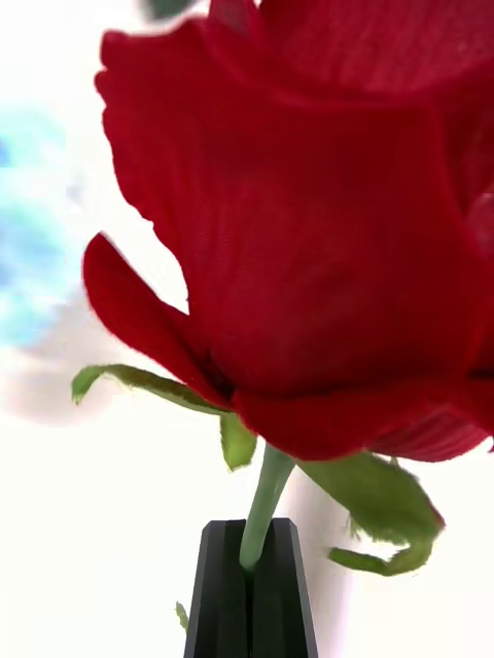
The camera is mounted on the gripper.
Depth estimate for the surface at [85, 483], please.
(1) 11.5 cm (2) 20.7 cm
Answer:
2
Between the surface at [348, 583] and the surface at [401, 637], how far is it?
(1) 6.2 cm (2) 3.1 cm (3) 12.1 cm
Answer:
1
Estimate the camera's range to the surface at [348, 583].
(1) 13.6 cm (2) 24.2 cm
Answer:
2
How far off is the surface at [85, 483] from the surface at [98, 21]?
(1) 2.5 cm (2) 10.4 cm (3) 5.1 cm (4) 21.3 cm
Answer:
4
